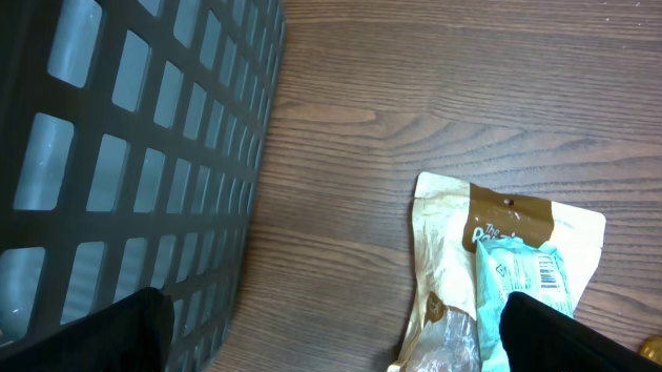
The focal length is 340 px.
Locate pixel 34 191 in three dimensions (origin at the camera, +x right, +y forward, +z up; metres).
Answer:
(-0.076, 0.086, -0.001)

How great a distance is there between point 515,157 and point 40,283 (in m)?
0.319

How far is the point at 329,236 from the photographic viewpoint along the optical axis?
0.312 meters

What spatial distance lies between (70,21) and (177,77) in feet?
0.169

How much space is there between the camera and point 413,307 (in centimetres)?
28.9

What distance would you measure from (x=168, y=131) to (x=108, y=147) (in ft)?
0.112

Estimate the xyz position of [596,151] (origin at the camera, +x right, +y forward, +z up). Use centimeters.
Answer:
(22.5, 28.7, 2.9)

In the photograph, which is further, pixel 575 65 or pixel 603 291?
pixel 575 65

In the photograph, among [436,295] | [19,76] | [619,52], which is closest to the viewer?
[19,76]

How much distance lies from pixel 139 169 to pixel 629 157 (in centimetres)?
35.7

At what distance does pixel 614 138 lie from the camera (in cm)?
28.6

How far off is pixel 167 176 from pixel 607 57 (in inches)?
14.14

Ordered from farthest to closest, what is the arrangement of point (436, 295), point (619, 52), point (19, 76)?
point (619, 52) → point (436, 295) → point (19, 76)

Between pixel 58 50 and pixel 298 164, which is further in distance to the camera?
pixel 298 164

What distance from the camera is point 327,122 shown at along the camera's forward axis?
32.3 centimetres

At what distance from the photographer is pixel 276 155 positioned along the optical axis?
0.327 metres

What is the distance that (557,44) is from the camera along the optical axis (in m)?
0.300

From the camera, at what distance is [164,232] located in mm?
152

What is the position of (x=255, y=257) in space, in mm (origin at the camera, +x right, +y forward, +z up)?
(-71, 320, -68)

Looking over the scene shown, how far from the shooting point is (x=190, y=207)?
175mm

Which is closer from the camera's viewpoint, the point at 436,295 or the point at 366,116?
the point at 436,295

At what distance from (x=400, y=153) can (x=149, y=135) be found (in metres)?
0.224

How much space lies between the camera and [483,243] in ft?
0.852
